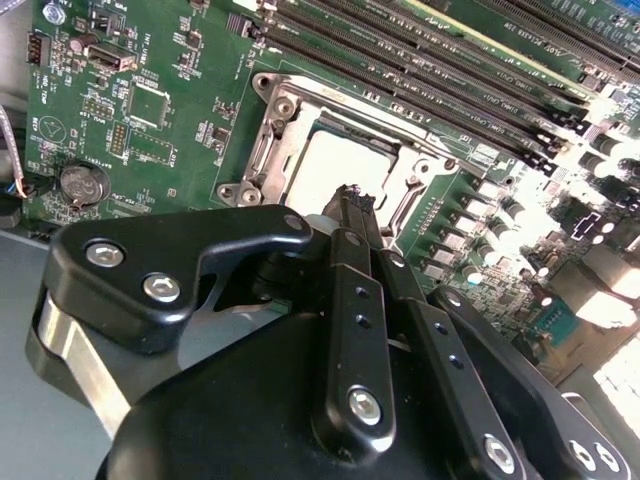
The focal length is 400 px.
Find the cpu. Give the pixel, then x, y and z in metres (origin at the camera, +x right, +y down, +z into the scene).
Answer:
[335,165], at (0.007, -0.033, 0.181)

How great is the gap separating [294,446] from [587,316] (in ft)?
0.64

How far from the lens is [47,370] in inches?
3.09

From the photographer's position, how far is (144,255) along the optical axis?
0.08m

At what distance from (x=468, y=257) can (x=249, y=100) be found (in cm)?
13.9

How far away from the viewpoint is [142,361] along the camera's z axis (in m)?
0.07

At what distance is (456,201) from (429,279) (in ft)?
0.16

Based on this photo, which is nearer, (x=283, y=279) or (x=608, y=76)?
(x=283, y=279)

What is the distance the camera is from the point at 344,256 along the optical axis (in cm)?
11.1

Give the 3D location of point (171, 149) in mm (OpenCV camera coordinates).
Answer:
(-70, -42, 187)

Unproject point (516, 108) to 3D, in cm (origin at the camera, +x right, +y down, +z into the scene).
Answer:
(8.7, -5.7, 17.4)

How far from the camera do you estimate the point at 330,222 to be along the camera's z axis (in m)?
0.14

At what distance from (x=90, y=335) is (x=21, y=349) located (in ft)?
0.40

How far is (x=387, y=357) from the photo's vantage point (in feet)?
0.26

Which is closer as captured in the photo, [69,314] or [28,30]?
[69,314]

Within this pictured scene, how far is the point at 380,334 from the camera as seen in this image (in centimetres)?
8.3

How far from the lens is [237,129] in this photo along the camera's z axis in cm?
18.2

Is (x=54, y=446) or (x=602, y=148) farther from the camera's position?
(x=602, y=148)
